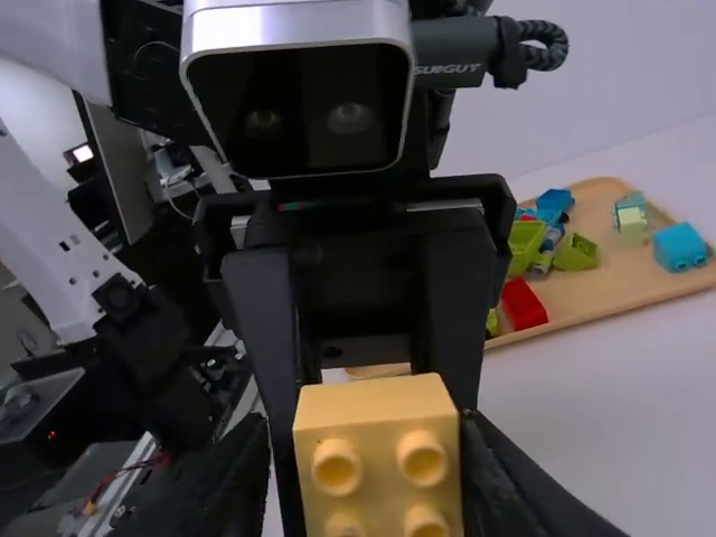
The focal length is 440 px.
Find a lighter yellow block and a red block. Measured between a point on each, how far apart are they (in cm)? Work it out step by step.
Lighter yellow block: at (376, 441), depth ≈ 8.2 cm
Red block: at (526, 312), depth ≈ 41.6 cm
Offset across the image ≈ 15.5 cm
Depth offset = 41.6 − 8.2 = 33.4 cm
Straight-line distance = √(offset across the image² + depth offset²) = √(15.5² + 33.4²) = 36.8 cm
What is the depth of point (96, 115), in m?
0.745
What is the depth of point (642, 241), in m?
0.455
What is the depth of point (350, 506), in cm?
8.3
